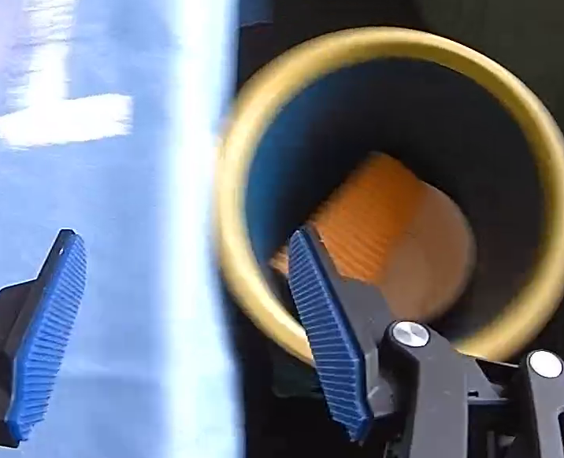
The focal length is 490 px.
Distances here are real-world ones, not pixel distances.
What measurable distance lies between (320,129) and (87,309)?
226 millimetres

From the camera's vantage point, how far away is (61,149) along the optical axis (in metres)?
0.251

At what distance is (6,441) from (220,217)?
217mm

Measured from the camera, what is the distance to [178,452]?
7.81 inches

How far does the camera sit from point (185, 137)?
25.1 centimetres

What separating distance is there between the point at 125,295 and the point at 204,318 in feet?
0.129

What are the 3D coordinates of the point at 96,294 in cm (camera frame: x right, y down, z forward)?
(-8.8, 3.4, 22.3)

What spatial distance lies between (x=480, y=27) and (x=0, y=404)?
90.6 centimetres

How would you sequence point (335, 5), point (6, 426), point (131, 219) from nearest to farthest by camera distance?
point (6, 426)
point (131, 219)
point (335, 5)

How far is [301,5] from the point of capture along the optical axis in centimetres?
114.1

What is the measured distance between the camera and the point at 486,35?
77.1 cm

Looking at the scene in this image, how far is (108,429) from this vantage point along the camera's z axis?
20.1 cm

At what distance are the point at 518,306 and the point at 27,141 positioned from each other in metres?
0.305

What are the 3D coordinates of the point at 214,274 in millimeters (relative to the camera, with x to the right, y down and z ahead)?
(-35, 24, 255)

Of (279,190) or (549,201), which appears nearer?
(549,201)

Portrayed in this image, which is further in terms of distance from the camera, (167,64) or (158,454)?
(167,64)

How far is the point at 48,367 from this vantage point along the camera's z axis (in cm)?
8.3

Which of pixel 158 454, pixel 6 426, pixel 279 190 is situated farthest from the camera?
pixel 279 190

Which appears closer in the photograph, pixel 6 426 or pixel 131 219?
pixel 6 426

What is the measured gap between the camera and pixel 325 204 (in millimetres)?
430

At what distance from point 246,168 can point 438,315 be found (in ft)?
0.695

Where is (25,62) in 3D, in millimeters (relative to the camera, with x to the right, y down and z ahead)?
(-169, -107, 276)

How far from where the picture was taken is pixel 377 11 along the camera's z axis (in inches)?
43.30
